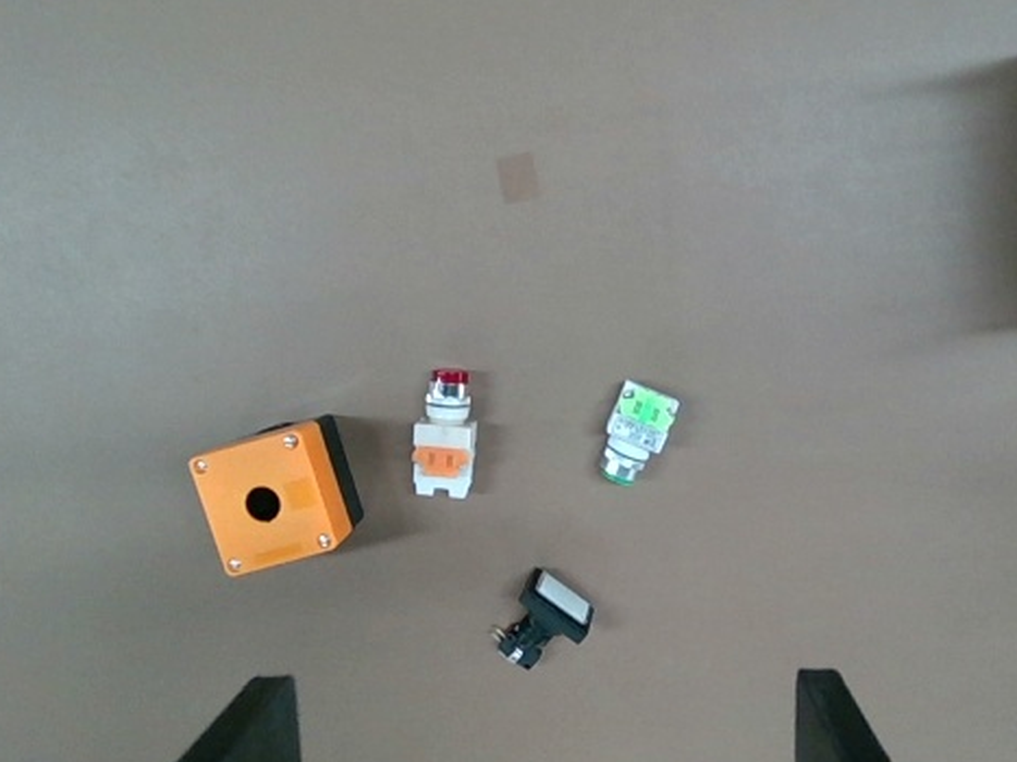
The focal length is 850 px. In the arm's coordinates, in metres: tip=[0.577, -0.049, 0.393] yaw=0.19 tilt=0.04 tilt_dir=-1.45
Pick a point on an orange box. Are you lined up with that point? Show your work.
Orange box: at (277, 493)
Spot straight below the gripper: (592, 388)
Error right in the image ~ -0.189 m
Error up in the image ~ -0.049 m
Image right, in the arm's axes = (cos(yaw), sin(yaw)) = (cos(0.19), sin(0.19)) = (0.982, 0.189)
Image up, in the arm's axes = (-sin(yaw), cos(yaw)) = (-0.189, 0.982)
Move = error right * image right + error up * image up = -0.189 * (0.982, 0.189) + (-0.049) * (-0.189, 0.982) = (-0.176, -0.084) m
Goal = tip + move = (0.577, -0.049) + (-0.176, -0.084) = (0.401, -0.133) m
Distance to move = sqrt((-0.176)**2 + (-0.084)**2) = 0.195 m
Lined up (within 0.02 m)? 0.195 >= 0.02, so no
